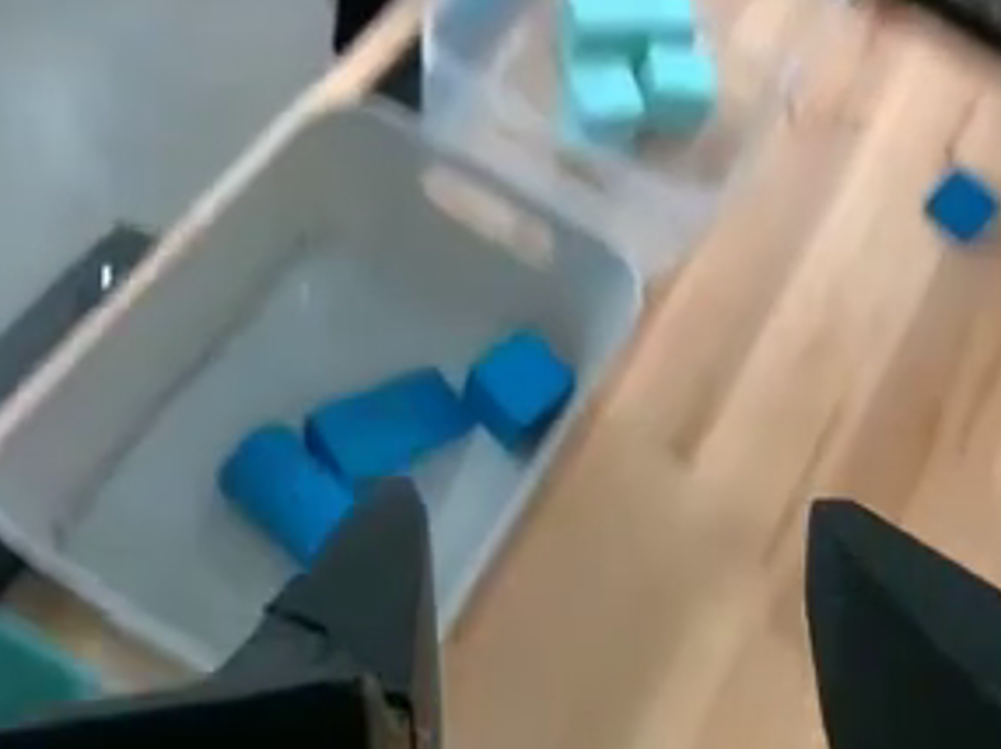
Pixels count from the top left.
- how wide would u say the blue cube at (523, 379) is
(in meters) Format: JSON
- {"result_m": 0.038}
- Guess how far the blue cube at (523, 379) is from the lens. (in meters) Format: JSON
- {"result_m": 0.423}
